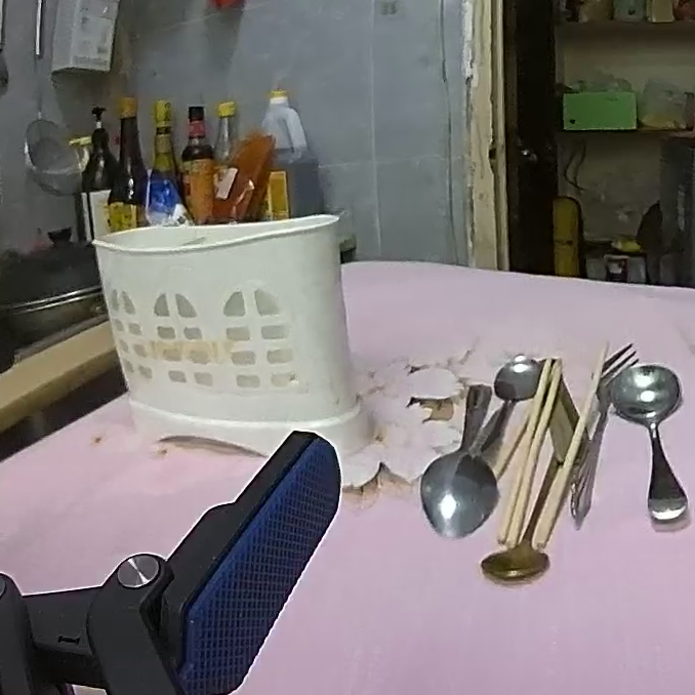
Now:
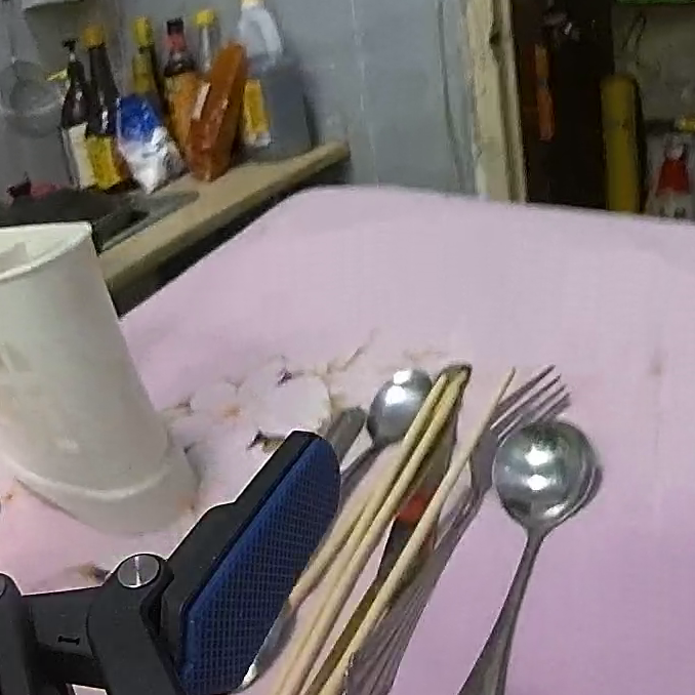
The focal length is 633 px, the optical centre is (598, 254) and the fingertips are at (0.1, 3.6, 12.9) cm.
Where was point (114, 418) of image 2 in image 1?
[336, 358]
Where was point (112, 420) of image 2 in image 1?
[335, 360]
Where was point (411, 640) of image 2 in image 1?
[594, 481]
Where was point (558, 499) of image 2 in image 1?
[660, 406]
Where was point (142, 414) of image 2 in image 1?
[351, 361]
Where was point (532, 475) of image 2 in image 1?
[642, 391]
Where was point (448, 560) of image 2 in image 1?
[601, 442]
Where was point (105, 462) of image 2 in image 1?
[322, 396]
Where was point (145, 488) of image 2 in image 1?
[343, 419]
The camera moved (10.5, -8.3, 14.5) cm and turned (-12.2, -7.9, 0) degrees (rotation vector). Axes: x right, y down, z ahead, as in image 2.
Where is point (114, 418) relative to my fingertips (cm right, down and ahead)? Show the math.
Match in image 1: (336, 358)
Lens distortion: too large to triangulate
Depth by eye ≈ 20.0 cm
Right of the camera ≈ -20.3 cm
Down from the camera ≈ 6.9 cm
Offset = (right, down, depth) - fingertips = (-20.3, 6.9, 20.0) - (0.1, 3.6, 12.9) = (-20.4, 3.3, 7.1) cm
Between the fingers? no
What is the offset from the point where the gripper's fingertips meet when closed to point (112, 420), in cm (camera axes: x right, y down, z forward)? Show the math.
Match in image 1: (335, 360)
Lens distortion: too large to triangulate
Depth by eye ≈ 20.0 cm
Right of the camera ≈ -20.4 cm
Down from the camera ≈ 7.0 cm
Offset = (right, down, depth) - fingertips = (-20.4, 7.0, 20.0) - (0.1, 3.6, 12.9) = (-20.5, 3.4, 7.1) cm
Between the fingers? no
